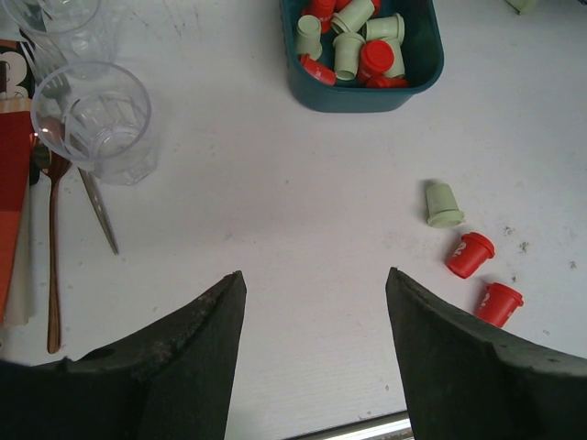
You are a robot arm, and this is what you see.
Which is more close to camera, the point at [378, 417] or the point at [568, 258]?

the point at [378, 417]

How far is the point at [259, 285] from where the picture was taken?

about 35.1 centimetres

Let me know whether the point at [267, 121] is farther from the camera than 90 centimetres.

no

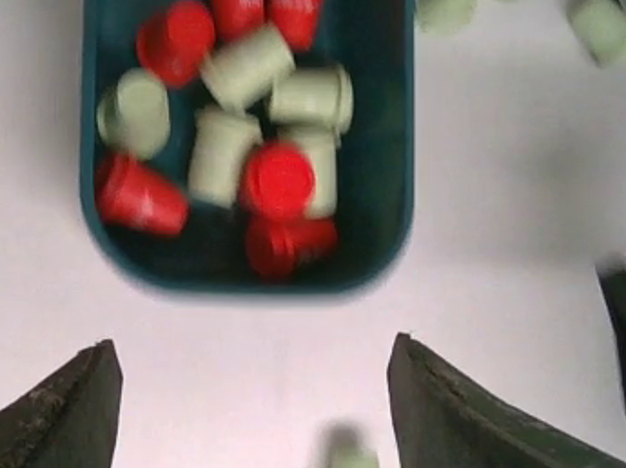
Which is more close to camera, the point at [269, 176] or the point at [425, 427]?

the point at [425, 427]

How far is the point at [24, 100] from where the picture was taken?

about 34.3 centimetres

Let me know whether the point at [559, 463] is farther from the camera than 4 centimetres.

yes

